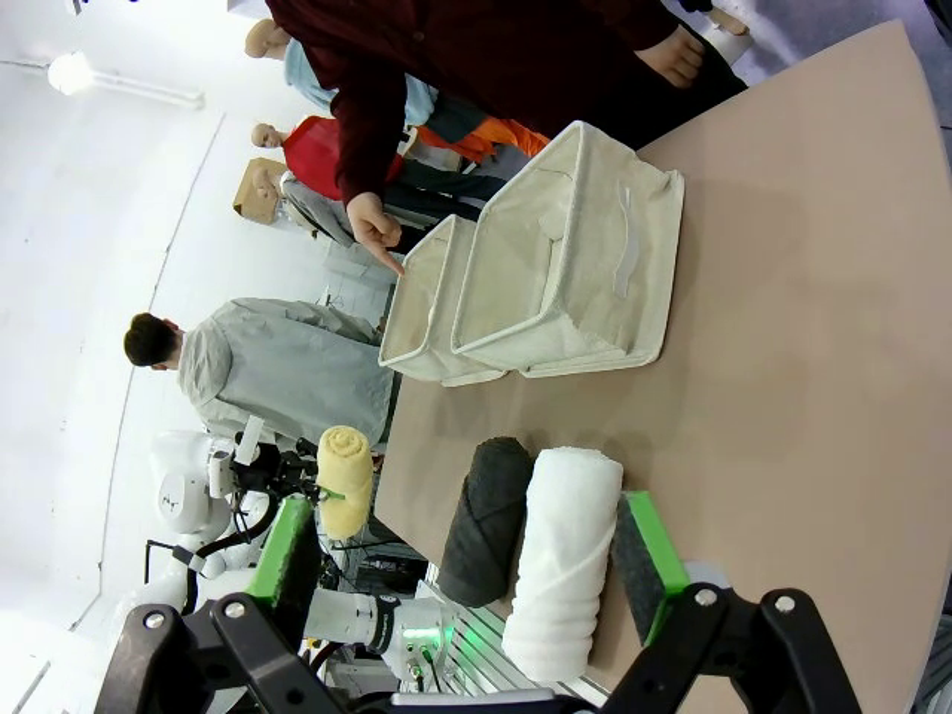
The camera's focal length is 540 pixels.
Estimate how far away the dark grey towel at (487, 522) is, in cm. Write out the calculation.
Physical span ~ 21.4 cm
Edges: (466, 605), (510, 437)
Span in the image = sqrt((510 - 466)**2 + (605 - 437)**2) = 174 px
Distance from the camera = focal length * physical span / span in the image = 540 * 21.4 / 174 = 66.4 cm
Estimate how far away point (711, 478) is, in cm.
40.6
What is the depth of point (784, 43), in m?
1.318
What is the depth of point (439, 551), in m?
0.848
